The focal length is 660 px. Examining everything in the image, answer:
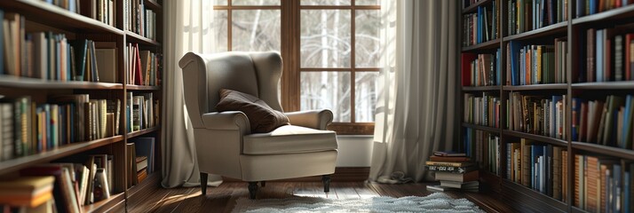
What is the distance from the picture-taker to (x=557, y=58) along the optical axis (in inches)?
138

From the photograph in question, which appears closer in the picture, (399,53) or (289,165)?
(289,165)

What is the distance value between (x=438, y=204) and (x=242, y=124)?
1283mm

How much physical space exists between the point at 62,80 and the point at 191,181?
2114 millimetres

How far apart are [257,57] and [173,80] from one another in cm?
65

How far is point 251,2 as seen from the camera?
206 inches

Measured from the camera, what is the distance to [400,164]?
5105 millimetres

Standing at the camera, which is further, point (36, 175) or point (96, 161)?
point (96, 161)

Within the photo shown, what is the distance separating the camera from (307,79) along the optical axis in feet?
17.3

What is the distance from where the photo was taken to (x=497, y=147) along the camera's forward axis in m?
4.39

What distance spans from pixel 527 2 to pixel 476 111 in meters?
1.08

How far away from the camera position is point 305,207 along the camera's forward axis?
3846 millimetres

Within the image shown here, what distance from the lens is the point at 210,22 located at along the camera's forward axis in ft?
16.4

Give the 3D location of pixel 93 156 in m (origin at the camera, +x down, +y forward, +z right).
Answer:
(0.26, 3.49, -1.18)

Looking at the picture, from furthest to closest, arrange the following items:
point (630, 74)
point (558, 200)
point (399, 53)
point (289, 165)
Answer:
point (399, 53), point (289, 165), point (558, 200), point (630, 74)

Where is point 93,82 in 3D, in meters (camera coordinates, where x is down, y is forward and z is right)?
(-0.12, 3.30, -1.11)

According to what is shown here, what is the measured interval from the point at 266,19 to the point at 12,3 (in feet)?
9.26

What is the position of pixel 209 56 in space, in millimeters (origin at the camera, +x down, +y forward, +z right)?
(-352, 4633, -756)

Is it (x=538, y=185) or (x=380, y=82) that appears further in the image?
(x=380, y=82)

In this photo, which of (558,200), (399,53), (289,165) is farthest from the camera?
(399,53)

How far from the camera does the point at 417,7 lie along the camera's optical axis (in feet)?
16.6

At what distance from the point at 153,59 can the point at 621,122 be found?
3109 millimetres

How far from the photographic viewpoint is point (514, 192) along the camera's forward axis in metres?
3.99
